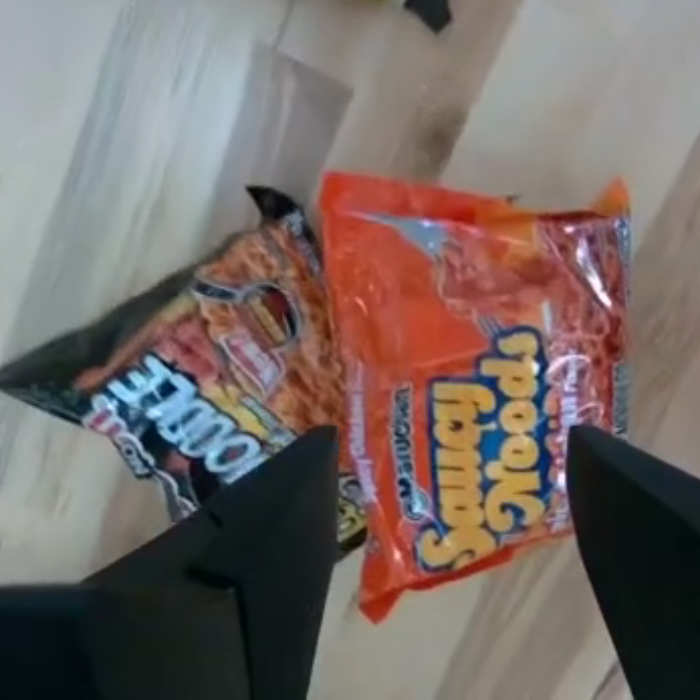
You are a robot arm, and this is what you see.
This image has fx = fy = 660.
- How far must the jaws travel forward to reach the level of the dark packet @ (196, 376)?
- Around 10.2cm
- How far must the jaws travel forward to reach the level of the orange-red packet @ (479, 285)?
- Around 11.5cm
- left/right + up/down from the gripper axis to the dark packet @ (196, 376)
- Left 7.5cm and down 2.8cm
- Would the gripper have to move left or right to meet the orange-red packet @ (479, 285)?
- Right
